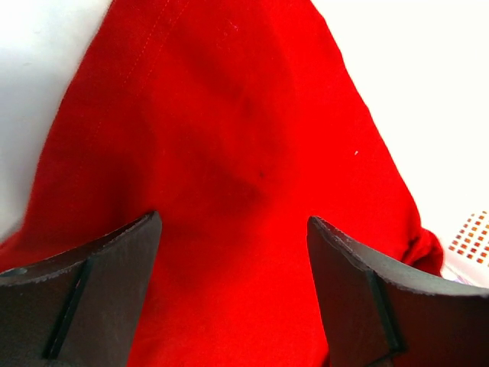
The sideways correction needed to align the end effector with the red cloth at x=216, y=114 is 8 millimeters to the left.
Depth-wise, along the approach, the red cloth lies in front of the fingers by 42 millimeters.
